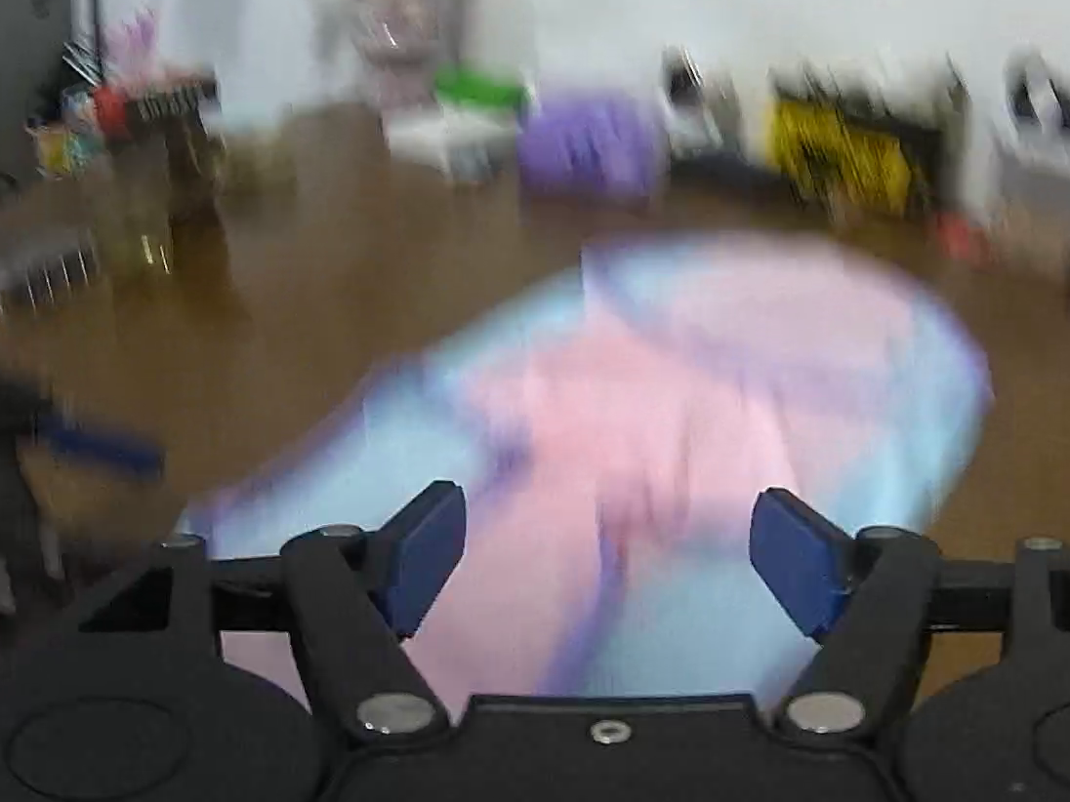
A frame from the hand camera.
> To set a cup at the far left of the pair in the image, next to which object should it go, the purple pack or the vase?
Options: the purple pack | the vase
the vase
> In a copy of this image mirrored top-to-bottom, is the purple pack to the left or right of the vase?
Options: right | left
right
